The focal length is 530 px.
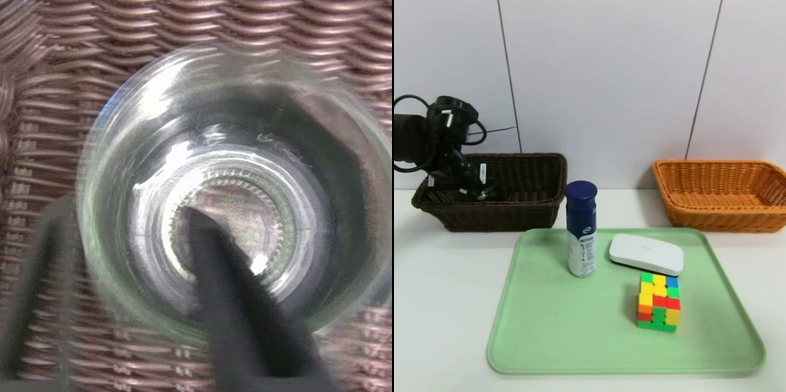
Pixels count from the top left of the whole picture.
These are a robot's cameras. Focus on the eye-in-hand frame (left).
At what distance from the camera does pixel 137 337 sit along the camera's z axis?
0.18 meters

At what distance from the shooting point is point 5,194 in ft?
0.60

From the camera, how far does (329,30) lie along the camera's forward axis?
0.570ft

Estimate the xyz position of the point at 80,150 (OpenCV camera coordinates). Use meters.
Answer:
(-0.041, -0.016, 0.187)

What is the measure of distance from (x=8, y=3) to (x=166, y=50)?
5.5 centimetres

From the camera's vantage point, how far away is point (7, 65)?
176 millimetres

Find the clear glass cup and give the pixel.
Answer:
(341,186)

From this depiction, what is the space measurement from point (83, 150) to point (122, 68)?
0.03 meters

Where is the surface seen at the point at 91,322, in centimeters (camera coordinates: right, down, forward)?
(-3.6, 4.4, 17.9)

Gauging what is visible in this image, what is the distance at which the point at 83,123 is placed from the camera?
18.8 centimetres

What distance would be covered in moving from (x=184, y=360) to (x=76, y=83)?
10.5 cm

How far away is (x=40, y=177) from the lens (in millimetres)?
185

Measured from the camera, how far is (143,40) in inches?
7.20

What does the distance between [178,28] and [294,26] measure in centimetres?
3.4

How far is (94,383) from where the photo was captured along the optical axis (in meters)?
0.18
